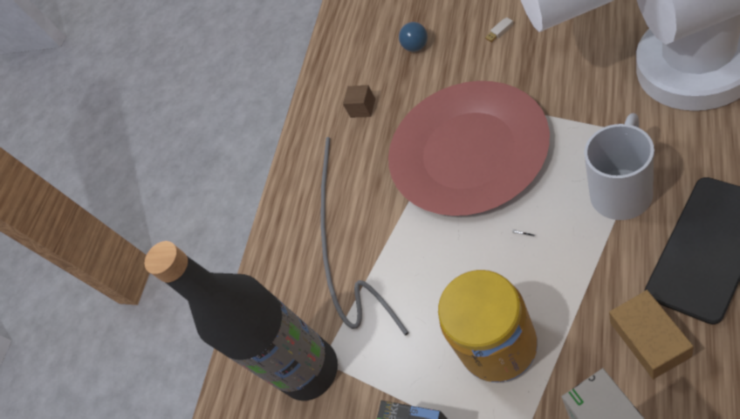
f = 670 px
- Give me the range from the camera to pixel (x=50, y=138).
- I'd estimate 269.5 cm.
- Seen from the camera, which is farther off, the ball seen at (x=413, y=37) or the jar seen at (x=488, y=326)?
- The ball is more distant.
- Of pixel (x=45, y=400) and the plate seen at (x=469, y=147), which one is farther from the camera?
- It would be pixel (x=45, y=400).
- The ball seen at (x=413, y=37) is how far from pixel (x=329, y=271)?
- Just about 36.5 cm.
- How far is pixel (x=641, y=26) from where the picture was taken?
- 88.2 cm.
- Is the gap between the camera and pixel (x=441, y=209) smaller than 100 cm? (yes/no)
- Yes.
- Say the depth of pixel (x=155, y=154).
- 243.0 cm.
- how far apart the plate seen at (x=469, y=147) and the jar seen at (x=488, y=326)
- That's roughly 30.9 cm.
